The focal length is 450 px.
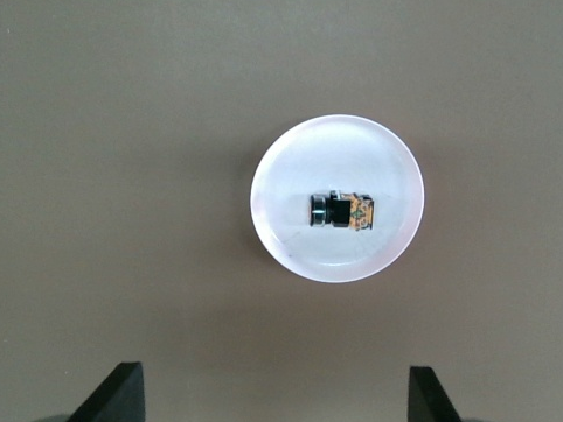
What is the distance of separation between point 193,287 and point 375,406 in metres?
0.277

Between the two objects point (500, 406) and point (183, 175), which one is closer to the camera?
point (183, 175)

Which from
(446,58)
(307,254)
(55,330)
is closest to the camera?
(446,58)

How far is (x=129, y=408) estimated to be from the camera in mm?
141

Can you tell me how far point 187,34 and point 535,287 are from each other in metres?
0.485

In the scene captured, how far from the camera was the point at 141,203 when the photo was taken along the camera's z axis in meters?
0.505

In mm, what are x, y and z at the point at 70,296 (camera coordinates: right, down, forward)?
(-244, 100, 537)

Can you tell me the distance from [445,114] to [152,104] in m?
0.308

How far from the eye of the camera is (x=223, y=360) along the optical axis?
21.89 inches

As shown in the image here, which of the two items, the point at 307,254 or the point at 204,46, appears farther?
the point at 307,254

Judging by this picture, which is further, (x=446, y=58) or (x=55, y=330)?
(x=55, y=330)

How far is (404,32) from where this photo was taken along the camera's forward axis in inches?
17.73

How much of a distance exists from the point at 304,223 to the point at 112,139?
22.2 cm

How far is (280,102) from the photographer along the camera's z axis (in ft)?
1.551

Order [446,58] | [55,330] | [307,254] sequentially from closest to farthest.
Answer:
[446,58] < [307,254] < [55,330]

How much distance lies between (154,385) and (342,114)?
1.307ft

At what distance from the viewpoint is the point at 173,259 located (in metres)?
0.522

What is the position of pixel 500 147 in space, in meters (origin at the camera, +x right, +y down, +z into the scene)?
(0.239, -0.070, 0.478)

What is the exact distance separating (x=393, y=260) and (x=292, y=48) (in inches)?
9.87

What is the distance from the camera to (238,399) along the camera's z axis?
0.570 meters

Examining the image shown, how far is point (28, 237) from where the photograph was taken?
1.703 ft

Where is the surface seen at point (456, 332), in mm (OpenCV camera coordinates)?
(214, 149, 539)

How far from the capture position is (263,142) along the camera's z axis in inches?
19.08
